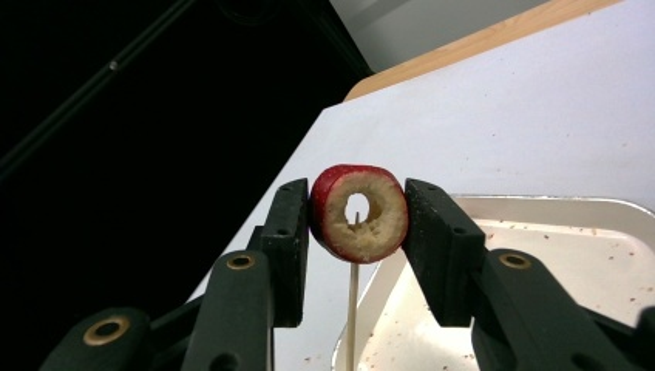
What's the depth to the tray at (556,204)? 18.3 centimetres.
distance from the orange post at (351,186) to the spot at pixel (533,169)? This image doesn't seem to have an orange post in it.
